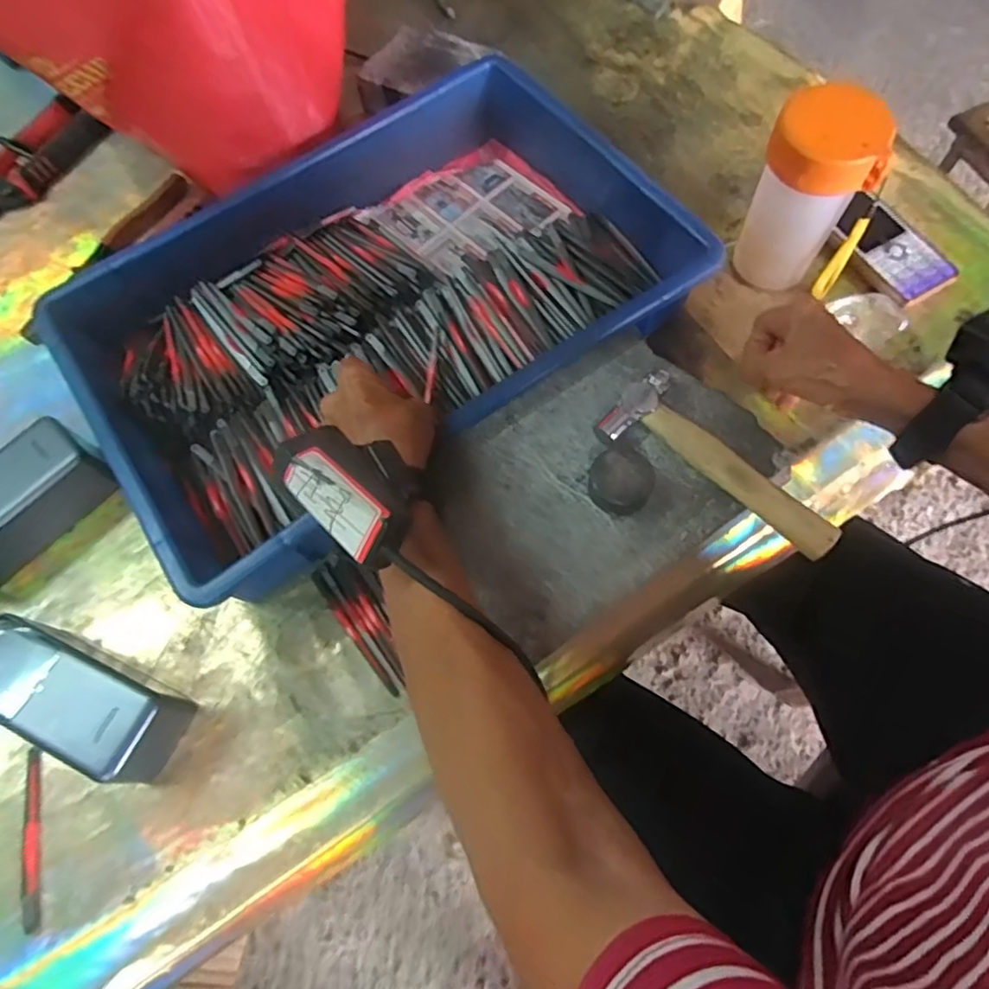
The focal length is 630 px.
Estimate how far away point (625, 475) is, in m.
0.376
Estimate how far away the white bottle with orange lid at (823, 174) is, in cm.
45.8
